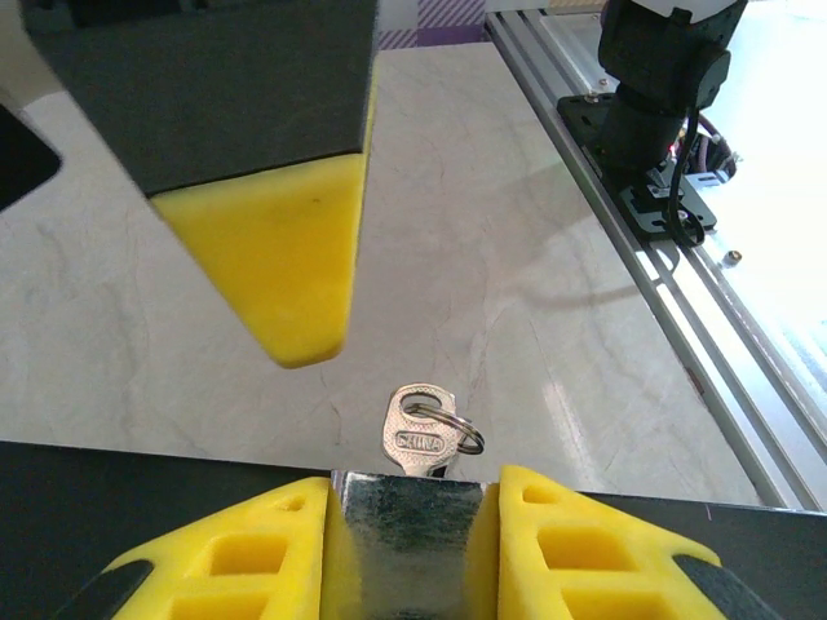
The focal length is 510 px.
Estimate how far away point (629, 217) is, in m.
0.42
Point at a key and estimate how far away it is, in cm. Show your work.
Pixel: (423, 444)
Edge pixels: (384, 430), (460, 430)
Apparent size = 460 - 384 = 76 px
True size ~ 1.6 cm
Depth = focal length * true size / apparent size = 510 * 1.6 / 76 = 10.7 cm
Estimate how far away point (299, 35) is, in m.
0.09
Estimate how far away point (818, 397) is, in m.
0.33
